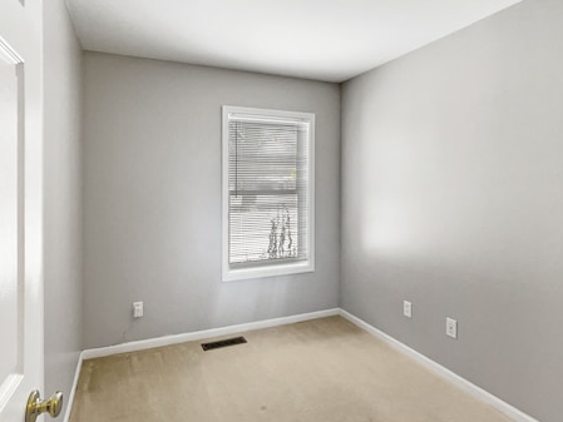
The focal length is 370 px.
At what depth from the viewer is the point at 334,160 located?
383 cm

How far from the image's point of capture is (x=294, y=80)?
3.59 metres

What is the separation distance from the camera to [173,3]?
214cm

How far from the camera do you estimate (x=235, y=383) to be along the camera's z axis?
256 cm

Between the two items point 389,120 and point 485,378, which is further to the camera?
point 389,120

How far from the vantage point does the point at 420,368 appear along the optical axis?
111 inches

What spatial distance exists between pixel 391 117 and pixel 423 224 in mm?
966

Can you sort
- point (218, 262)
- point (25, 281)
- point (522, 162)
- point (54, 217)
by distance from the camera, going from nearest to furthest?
point (25, 281) < point (54, 217) < point (522, 162) < point (218, 262)

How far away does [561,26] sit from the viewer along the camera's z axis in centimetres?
199

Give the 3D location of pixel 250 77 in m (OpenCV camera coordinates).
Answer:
(-0.30, -1.25, 3.38)

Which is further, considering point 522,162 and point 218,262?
point 218,262

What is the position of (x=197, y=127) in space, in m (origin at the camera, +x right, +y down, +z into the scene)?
(-0.75, -0.74, 3.18)

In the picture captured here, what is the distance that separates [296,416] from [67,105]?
2.30 metres

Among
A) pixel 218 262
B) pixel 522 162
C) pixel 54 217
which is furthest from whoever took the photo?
pixel 218 262

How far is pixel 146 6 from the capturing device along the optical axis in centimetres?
217

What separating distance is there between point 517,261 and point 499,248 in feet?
0.41

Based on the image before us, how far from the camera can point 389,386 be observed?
2.58 meters

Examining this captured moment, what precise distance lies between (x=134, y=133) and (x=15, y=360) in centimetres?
256

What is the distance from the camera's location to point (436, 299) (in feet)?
9.12

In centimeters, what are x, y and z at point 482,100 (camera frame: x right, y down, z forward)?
(129, -71, 240)

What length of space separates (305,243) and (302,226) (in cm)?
18

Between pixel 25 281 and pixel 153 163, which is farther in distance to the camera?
pixel 153 163

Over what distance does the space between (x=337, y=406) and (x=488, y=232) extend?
1.45m
